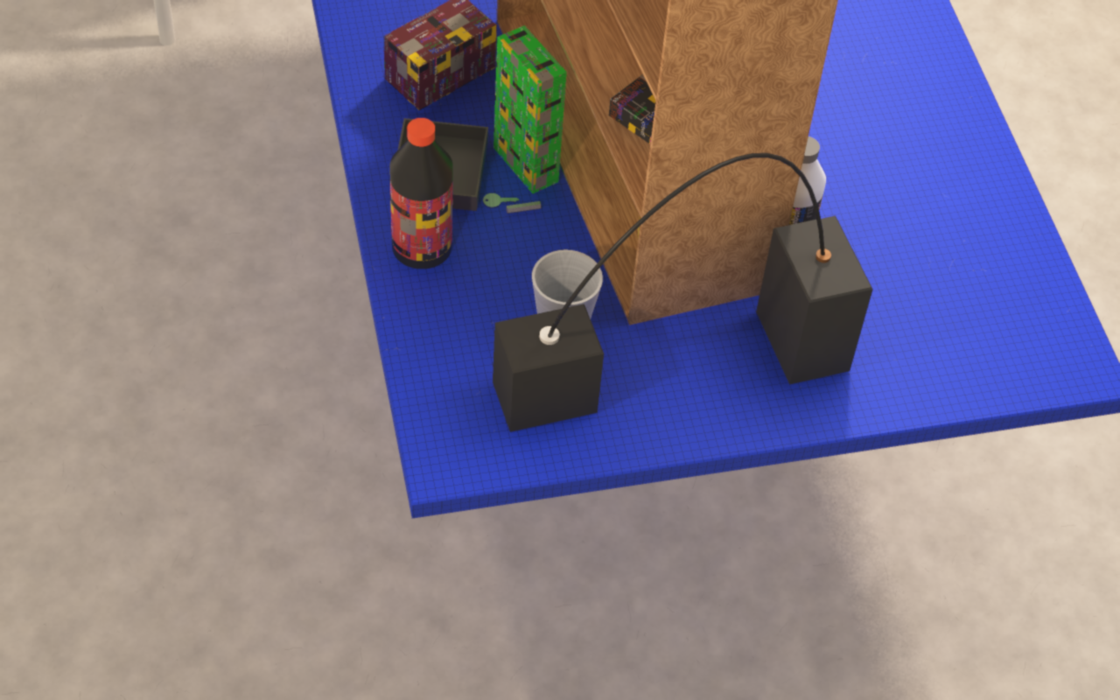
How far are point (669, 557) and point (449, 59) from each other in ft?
3.07

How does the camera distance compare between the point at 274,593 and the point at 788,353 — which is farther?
the point at 274,593

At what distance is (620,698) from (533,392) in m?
0.88

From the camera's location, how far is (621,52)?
2244 millimetres

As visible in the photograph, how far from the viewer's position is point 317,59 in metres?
3.58

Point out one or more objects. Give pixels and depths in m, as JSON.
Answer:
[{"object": "bottle", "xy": [421, 199], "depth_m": 2.176}]

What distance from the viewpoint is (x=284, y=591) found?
9.566 feet

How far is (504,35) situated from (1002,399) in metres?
0.69

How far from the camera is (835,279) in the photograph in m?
2.10

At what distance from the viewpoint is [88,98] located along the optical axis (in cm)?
349.6

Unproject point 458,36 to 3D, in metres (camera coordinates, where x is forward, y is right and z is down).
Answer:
(2.400, -0.123, -0.381)

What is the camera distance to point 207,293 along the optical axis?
3.25 m

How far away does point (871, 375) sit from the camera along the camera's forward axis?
7.261ft

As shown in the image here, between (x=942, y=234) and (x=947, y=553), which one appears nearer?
(x=942, y=234)

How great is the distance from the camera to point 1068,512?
307.1 centimetres

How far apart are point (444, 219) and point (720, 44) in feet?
1.46

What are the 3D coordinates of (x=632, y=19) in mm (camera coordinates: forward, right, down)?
(2021, 74, -338)

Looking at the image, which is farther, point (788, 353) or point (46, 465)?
point (46, 465)
